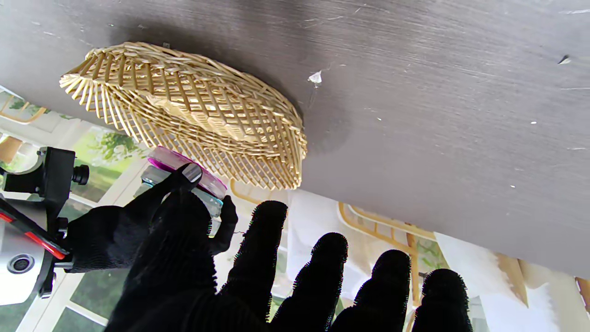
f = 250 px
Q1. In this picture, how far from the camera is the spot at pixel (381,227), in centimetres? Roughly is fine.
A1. 57

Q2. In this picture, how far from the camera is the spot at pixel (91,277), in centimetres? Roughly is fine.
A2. 58

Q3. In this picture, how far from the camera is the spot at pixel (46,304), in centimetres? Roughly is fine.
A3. 57

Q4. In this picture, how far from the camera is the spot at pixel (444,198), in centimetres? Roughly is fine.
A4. 37

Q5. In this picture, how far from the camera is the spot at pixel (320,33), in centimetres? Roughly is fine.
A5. 19

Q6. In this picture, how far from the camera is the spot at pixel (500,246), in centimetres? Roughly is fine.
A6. 47

